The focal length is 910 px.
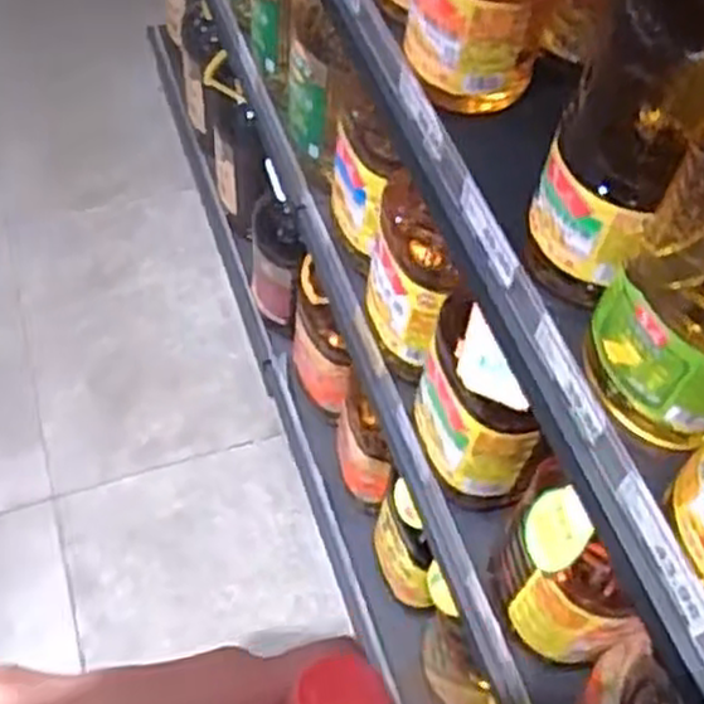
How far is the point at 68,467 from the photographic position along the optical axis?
1.503 meters

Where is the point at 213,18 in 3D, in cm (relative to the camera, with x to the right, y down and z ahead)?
(-22.2, -53.5, 142.5)

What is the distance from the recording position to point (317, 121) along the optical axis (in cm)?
111.2

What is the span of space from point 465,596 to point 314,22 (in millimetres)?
711

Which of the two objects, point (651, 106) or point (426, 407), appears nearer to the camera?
point (651, 106)

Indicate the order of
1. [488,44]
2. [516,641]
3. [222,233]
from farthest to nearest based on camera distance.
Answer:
[222,233], [516,641], [488,44]

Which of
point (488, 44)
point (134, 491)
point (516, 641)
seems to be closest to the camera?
point (488, 44)

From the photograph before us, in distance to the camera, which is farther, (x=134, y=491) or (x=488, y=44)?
(x=134, y=491)

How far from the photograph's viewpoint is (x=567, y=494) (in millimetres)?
745

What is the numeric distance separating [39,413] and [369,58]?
95.5cm

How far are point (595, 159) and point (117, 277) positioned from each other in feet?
3.989

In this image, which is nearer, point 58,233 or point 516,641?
point 516,641

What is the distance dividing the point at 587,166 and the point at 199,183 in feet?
4.120

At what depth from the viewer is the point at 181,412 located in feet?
5.017

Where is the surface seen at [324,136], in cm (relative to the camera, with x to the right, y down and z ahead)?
(-3.5, -27.0, 112.4)

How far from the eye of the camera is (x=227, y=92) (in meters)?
1.405

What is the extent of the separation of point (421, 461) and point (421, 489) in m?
0.038

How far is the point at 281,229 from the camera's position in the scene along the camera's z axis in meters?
1.365

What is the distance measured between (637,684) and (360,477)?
0.618 m

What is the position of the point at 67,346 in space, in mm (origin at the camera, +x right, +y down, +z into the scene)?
(-510, -10, 1647)

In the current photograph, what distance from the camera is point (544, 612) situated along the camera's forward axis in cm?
82.0

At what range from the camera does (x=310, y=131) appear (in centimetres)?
113.3

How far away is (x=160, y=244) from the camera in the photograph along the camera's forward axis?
1.751 metres
